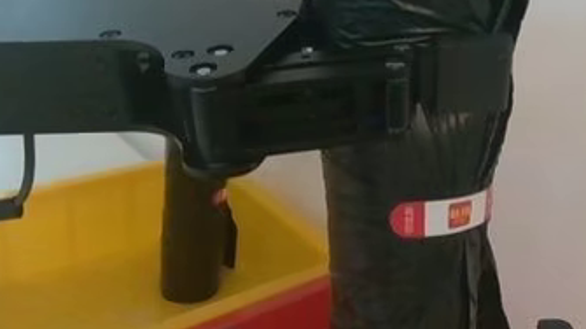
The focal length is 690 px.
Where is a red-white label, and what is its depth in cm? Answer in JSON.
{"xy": [438, 217], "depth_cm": 18.0}
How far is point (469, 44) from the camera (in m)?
0.16
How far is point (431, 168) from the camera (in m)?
0.17
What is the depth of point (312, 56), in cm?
15.8
